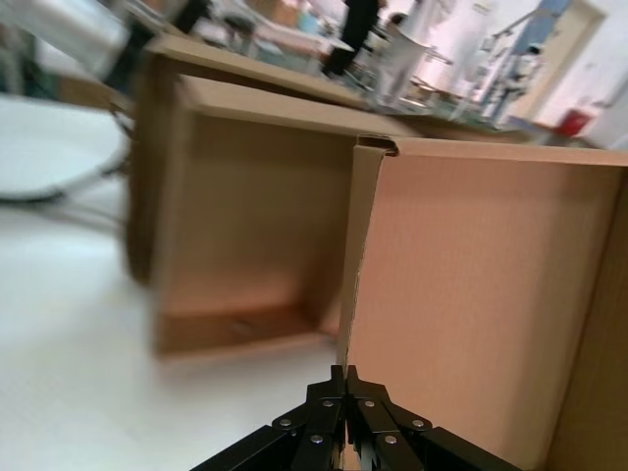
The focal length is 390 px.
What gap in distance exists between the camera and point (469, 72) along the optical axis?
5.090m

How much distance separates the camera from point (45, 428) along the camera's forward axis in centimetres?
28.2

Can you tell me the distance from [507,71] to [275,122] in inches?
246.24

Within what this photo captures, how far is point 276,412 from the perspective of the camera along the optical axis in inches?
14.22

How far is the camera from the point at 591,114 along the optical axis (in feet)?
21.321

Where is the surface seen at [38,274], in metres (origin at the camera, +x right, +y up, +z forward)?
(-0.278, -0.036, 0.381)

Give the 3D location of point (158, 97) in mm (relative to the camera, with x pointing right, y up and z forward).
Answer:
(-146, 130, 353)

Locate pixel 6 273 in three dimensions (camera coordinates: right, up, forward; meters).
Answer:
(-0.301, -0.034, 0.369)

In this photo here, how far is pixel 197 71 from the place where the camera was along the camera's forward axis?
1.082 feet

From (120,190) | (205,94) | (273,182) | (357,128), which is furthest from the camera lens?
(120,190)

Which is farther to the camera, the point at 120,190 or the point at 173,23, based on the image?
the point at 120,190

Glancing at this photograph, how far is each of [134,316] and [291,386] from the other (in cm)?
17.4

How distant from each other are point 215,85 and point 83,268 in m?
0.266

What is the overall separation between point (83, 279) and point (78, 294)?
0.072 ft

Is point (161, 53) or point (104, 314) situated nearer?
point (161, 53)

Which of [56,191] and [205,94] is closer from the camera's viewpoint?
[205,94]

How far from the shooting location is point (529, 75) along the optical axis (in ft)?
17.329

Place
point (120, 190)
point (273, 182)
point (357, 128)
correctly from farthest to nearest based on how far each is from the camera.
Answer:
point (120, 190) → point (273, 182) → point (357, 128)

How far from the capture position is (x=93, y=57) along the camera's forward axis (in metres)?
0.375

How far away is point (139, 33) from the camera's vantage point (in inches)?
14.92

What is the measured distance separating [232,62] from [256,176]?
10.0 cm

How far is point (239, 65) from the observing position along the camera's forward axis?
0.335 meters

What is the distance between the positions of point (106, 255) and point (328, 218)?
0.256 meters
